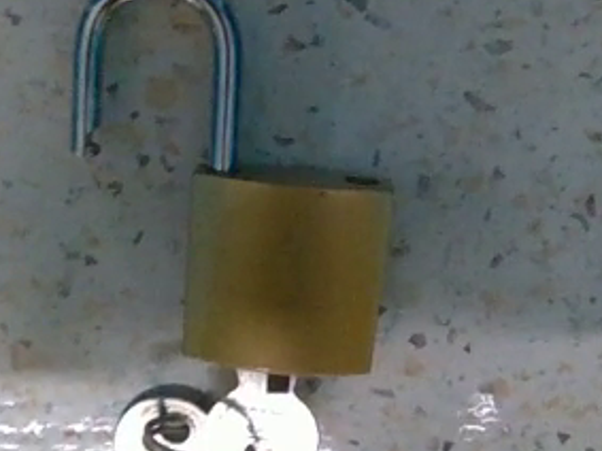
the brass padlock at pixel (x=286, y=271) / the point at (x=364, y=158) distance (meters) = 0.019
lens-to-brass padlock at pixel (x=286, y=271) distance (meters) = 0.100
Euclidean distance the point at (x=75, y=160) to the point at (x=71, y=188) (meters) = 0.004
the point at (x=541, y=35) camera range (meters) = 0.106
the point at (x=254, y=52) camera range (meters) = 0.104
